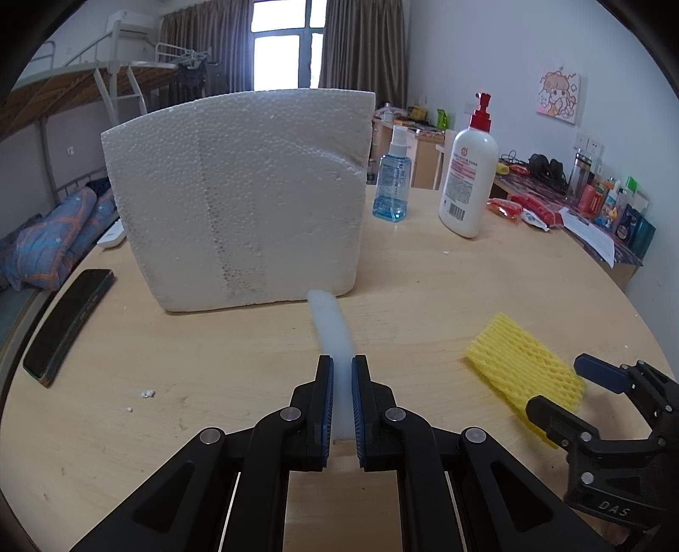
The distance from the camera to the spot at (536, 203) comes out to 43 centimeters.
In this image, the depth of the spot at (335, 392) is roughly 12 centimeters.
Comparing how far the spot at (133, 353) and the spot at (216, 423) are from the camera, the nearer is the spot at (216, 423).
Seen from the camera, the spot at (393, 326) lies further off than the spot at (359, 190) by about 4 centimeters.
